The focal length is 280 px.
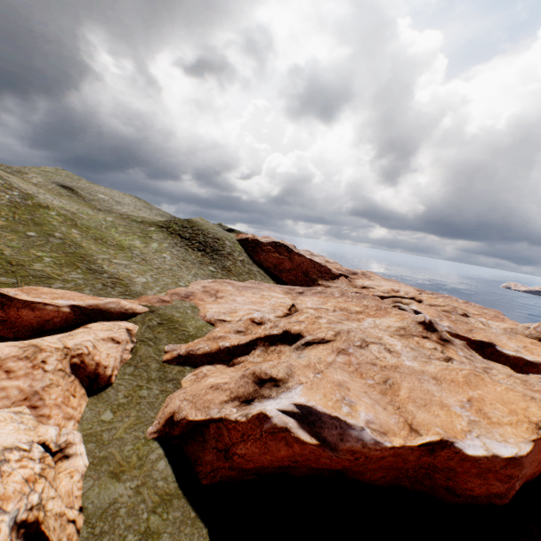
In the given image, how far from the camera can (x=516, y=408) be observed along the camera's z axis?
20622 millimetres

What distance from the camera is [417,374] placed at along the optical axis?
25035 millimetres

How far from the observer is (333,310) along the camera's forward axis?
43.4 metres

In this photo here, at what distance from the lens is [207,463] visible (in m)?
17.0

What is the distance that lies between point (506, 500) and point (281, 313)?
2461cm

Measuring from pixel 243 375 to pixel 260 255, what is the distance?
43.5 m

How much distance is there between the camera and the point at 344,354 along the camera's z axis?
2564 cm

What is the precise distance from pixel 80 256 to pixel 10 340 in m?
15.7

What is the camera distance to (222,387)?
19.6 meters

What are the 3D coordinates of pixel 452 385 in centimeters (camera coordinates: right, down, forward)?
(1506, 955, 2325)

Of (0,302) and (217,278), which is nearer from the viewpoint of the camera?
(0,302)

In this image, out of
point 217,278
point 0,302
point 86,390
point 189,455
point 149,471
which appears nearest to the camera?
point 149,471

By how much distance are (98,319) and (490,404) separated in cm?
3247

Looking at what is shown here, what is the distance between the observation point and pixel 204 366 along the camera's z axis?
24658 mm

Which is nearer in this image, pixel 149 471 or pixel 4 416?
pixel 4 416

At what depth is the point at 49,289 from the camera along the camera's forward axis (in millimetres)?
25854

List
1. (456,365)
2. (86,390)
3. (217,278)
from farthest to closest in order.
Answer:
(217,278) > (456,365) > (86,390)

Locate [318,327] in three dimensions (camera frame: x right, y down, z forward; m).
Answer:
(5.03, 5.98, 29.42)

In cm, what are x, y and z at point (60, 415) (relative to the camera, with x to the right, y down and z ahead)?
(-1208, 835, 1662)

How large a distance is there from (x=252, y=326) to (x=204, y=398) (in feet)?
36.6

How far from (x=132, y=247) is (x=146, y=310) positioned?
58.7ft

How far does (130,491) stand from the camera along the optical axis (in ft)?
49.4
